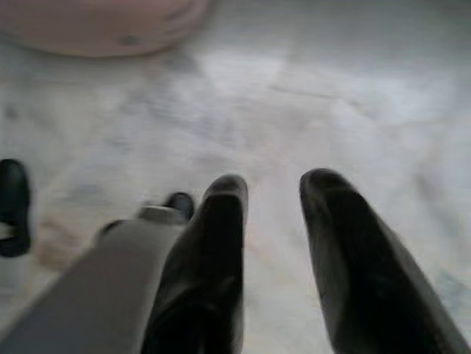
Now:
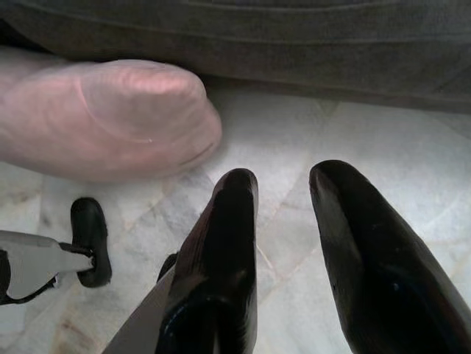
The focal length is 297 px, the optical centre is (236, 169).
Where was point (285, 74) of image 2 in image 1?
out of view
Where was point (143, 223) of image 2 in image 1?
[123, 111]
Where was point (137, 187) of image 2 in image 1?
[114, 71]
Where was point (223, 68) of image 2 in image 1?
out of view
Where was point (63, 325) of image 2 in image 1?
[45, 224]
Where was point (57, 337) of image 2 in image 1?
[39, 237]
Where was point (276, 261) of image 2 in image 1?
[265, 146]
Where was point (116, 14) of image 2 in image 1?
out of view
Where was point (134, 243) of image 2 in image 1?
[115, 133]
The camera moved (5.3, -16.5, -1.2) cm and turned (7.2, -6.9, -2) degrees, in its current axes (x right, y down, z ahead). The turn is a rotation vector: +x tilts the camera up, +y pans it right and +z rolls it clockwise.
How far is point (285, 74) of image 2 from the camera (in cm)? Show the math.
Match in image 1: out of view, so can't triangulate
Depth by eye ≈ 37.9 cm
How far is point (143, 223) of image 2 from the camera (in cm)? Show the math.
Match in image 1: (123, 111)
Lens distortion: small
Corrected for the turn = (123, 111) rotated by (-7.2, 6.9, 2) degrees = (165, 147)
Shift in y = 147 - 223 = -76 px
Pixels from centre = 147 - 169 = -22 px
Depth = (focal length × move down - pixels from centre × move ahead) / shift = (297 × (-16.5) - (-22) × (-1.2)) / (-76) = (-4900.5 - 26.4) / (-76) = -4926.9 / (-76) = 64.8 cm
